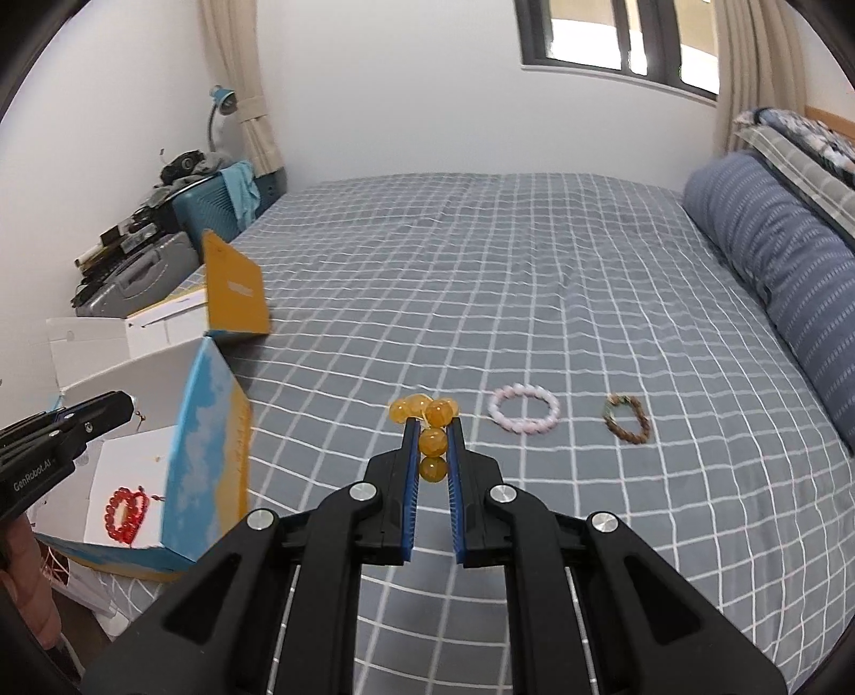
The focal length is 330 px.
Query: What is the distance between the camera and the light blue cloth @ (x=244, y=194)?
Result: 0.967 m.
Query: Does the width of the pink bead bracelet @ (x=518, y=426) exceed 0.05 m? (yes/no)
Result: Yes.
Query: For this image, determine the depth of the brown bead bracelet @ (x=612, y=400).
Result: 0.328 m.
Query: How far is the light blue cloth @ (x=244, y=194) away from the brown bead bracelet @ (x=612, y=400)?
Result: 1.272 m.
